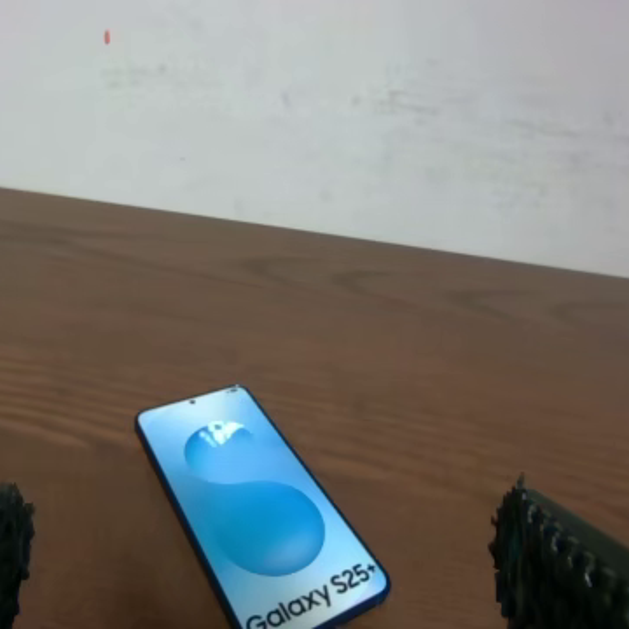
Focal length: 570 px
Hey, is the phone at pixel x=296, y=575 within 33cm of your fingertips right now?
yes
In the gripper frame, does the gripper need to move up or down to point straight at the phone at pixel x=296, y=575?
down
